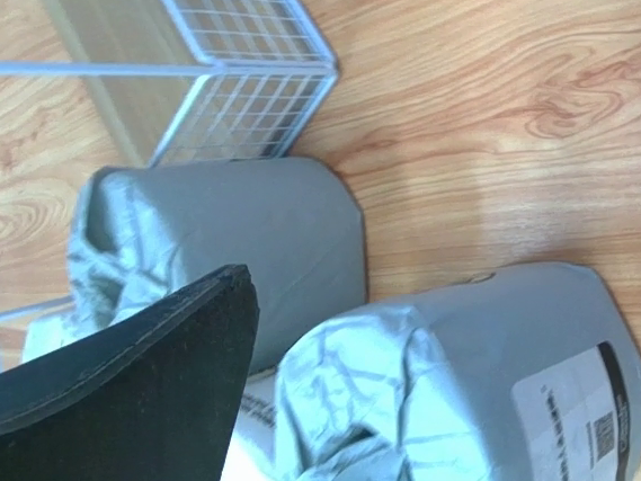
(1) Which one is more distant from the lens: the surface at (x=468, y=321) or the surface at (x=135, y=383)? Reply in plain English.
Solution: The surface at (x=468, y=321) is further away.
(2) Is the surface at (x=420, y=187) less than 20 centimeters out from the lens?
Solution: no
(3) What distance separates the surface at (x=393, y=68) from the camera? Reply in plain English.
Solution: Roughly 35.3 centimeters.
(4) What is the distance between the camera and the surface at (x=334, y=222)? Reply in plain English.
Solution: Roughly 37.1 centimeters.
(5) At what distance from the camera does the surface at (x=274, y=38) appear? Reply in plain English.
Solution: Approximately 37.2 centimeters.
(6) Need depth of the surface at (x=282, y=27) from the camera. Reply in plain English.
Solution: Around 38.0 centimeters.
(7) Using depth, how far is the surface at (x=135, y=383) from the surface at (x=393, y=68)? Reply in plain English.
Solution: Straight line: 27.4 centimeters.
